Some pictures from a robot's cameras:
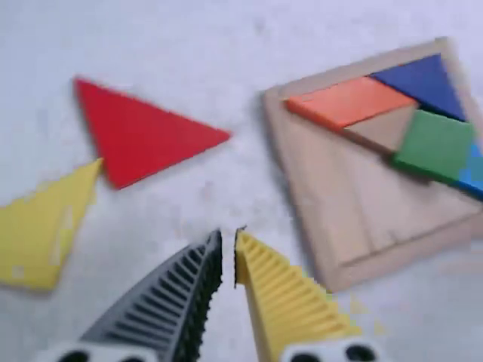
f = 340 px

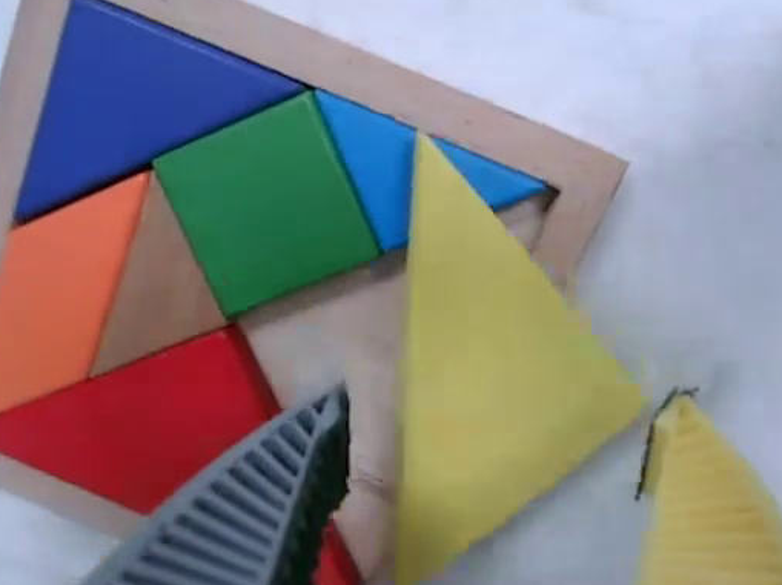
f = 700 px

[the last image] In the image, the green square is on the left.
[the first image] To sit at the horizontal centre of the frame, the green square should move left.
